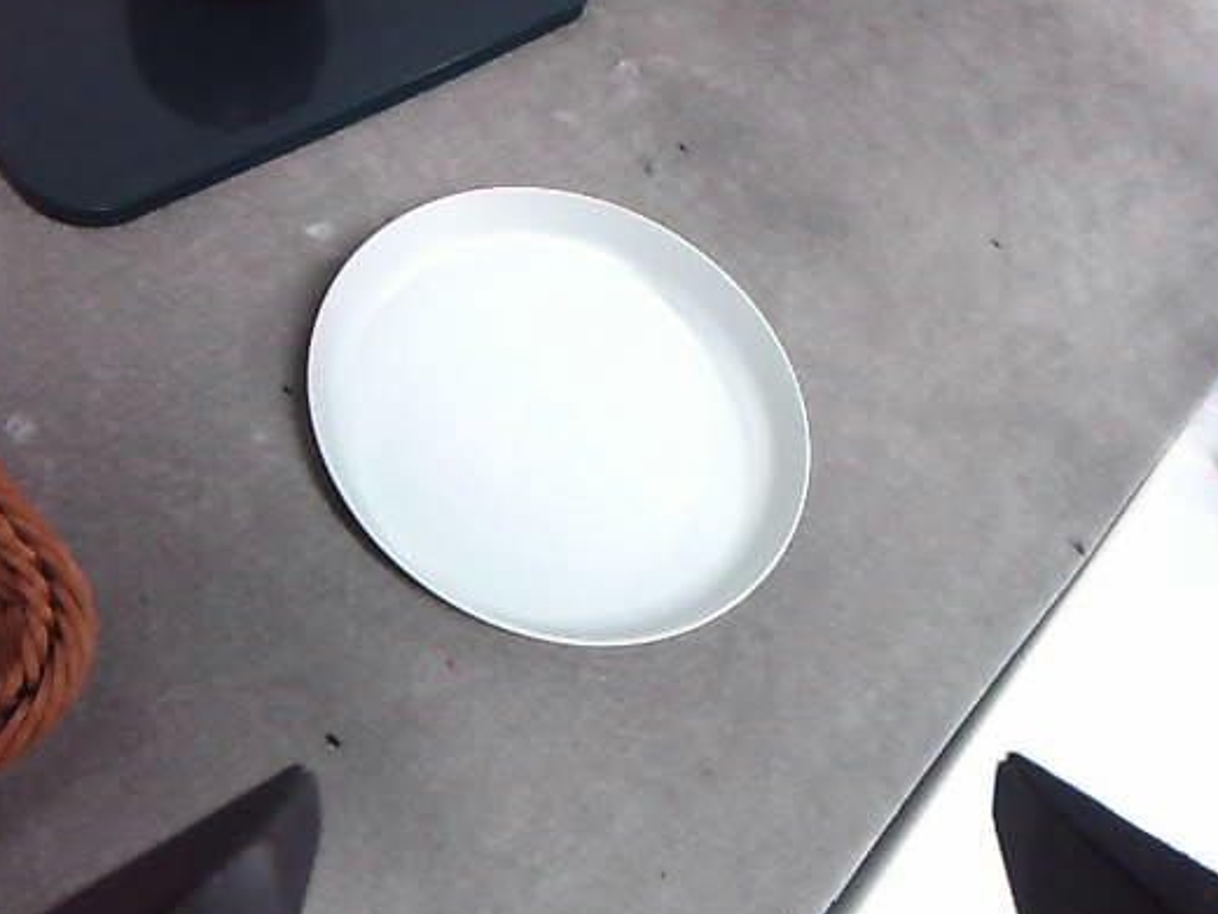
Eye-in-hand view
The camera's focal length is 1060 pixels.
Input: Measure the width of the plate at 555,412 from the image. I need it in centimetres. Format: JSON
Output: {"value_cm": 19}
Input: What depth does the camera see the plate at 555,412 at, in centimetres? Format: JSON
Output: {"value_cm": 40}
